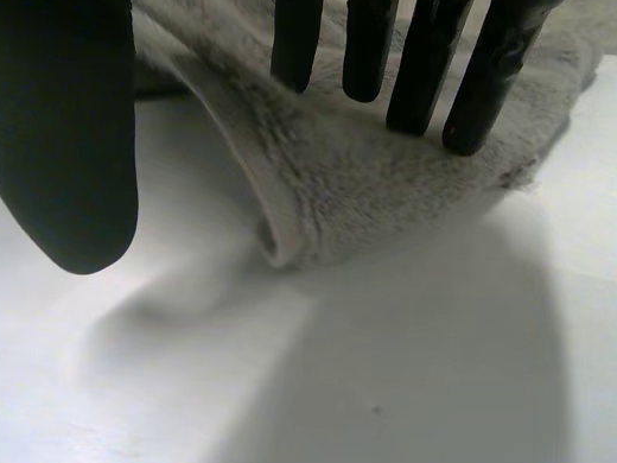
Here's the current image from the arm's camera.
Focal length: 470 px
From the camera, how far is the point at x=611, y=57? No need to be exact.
I'd say 53cm.
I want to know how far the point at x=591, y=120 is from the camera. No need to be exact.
About 41cm from the camera.
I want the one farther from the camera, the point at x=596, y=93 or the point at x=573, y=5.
The point at x=573, y=5, I'd say.
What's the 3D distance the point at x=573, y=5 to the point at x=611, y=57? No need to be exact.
That's roughly 8cm.
